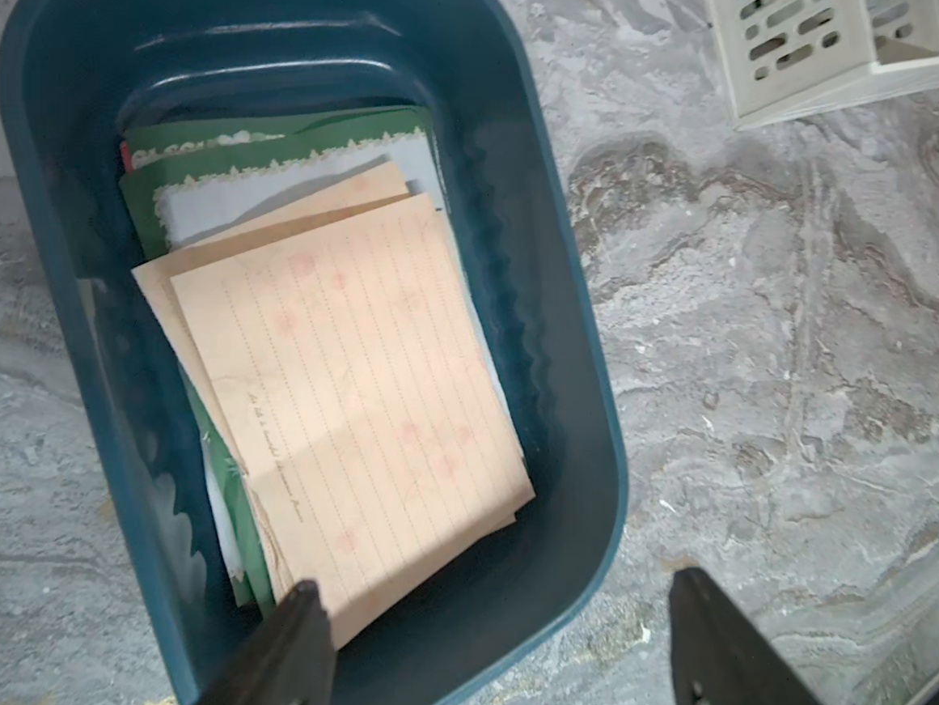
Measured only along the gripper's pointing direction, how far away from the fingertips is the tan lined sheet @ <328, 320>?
About 13.1 cm
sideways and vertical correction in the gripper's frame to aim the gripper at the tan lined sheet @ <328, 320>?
Left by 7.1 cm, down by 2.5 cm
